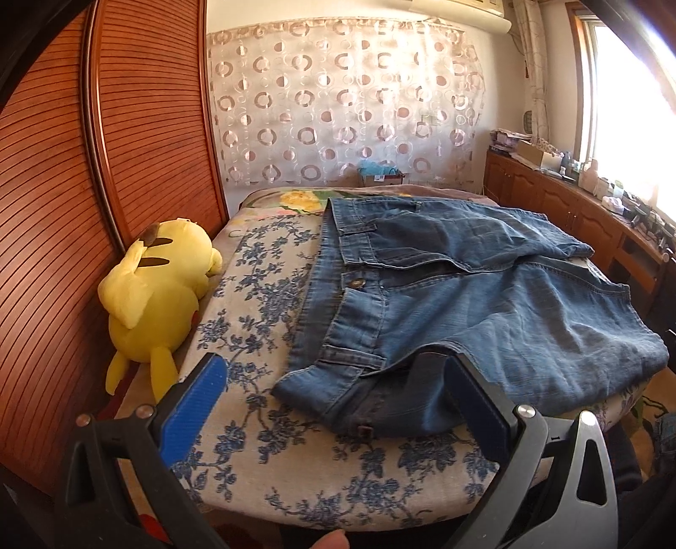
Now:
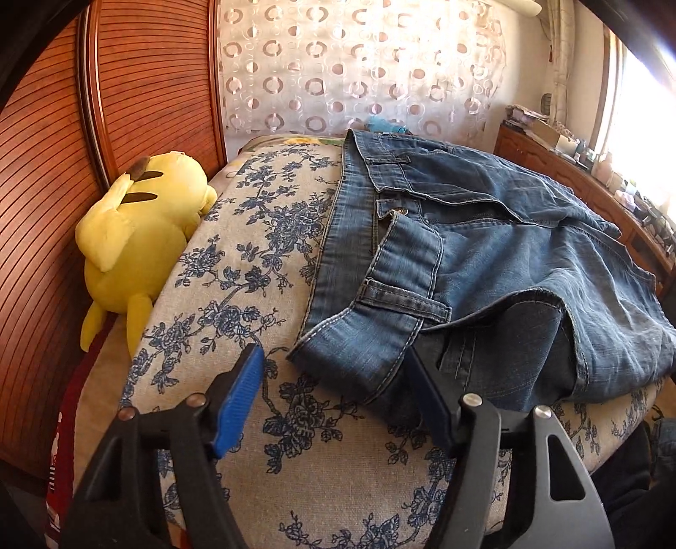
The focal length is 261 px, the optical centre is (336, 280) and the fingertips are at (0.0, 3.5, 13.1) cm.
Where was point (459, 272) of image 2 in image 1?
[394, 331]
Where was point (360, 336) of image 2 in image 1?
[317, 381]
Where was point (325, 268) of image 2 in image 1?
[298, 334]
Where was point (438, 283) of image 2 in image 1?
[377, 341]
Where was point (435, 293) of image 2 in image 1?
[375, 349]
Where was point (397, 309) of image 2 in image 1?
[345, 363]
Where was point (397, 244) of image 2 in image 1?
[346, 318]
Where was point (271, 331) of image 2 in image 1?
[263, 378]
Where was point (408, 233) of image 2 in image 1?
[354, 309]
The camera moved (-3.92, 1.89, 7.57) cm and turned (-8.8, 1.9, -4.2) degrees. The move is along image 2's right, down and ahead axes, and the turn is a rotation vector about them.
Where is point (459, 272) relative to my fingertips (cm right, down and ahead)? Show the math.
In image 1: (394, 331)
Lens distortion: too large to triangulate
Estimated depth ≈ 16.4 cm
Right of the camera ≈ 8.4 cm
Down from the camera ≈ -0.6 cm
From the fingertips = (right, down, depth) - fingertips = (8.4, -0.6, 16.4) - (0.0, 3.5, 13.1) = (8.4, -4.1, 3.3) cm
If I closed now, would that point be between the fingertips? no
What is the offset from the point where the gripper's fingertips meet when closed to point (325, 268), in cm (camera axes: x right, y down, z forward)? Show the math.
In image 1: (298, 334)
Lens distortion: small
Without the rotation = (298, 334) rotated by (8.8, -1.9, 4.2) degrees = (288, 290)
Shift in x = 288 - 325 = -37 px
Pixels from centre = 288 - 336 = -48 px
Depth = (focal length × move right - pixels from centre × move ahead) / shift = (261 × (-3.92) - (-48) × 7.57) / (-37) = (-1023.12 - (-363.36)) / (-37) = -659.76 / (-37) = 17.8 cm
Right of the camera = (x - centre x) × depth / focal length = (325 - 336) × 17.8 / 261 = -0.8 cm
Down from the camera = (y - centre y) × depth / focal length = (268 - 280) × 17.8 / 261 = -0.8 cm
From the fingertips = (right, down, depth) - fingertips = (-0.8, -0.8, 17.8) - (0.0, 3.5, 13.1) = (-0.8, -4.3, 4.7) cm
If I closed now, would that point be between the fingertips? no
